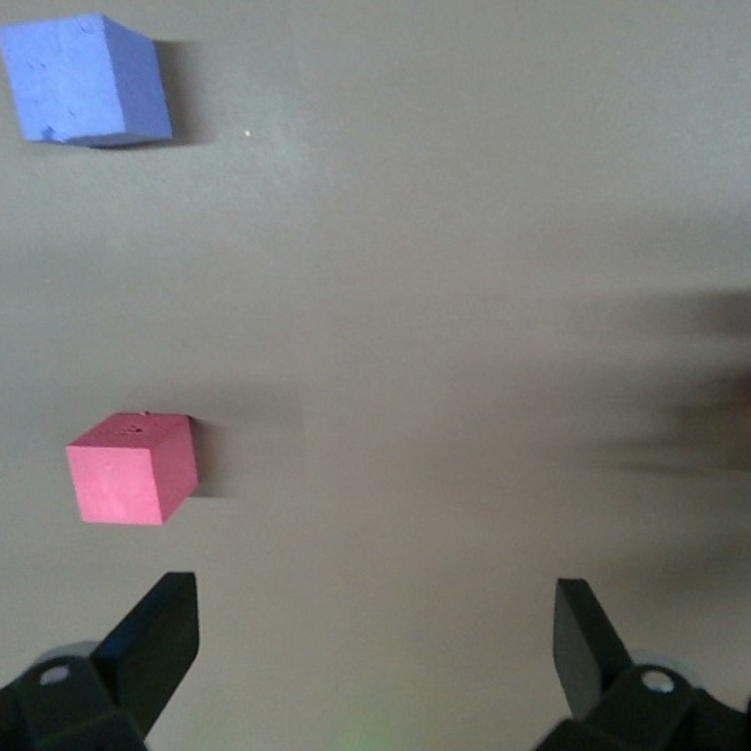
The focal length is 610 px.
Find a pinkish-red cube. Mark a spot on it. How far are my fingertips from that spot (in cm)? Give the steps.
Where the fingertips would meet: pixel (376, 611), depth ≈ 16.4 cm
Pinkish-red cube: pixel (133, 470), depth ≈ 40.7 cm
Ahead = object depth - fingertip depth = 40.7 - 16.4 = 24.3 cm
Right of the fingertips ≈ -17.9 cm
Down from the fingertips ≈ -0.3 cm
Straight-line distance = √(ahead² + right² + down²) = √(24.3² + (-17.9)² + (-0.3)²) = 30.2 cm
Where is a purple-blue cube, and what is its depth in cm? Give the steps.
Pixel: (85, 71)
Opposite edges: (13, 92), (158, 72)
Apparent size = √((158 - 13)² + (92 - 72)²) = 146 px
Physical size ≈ 8.0 cm
Distance = focal length × physical size / apparent size = 610 × 8.0 / 146 = 33.4 cm
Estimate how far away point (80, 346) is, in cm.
44.4
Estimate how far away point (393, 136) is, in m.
0.380
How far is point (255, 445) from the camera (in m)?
0.458
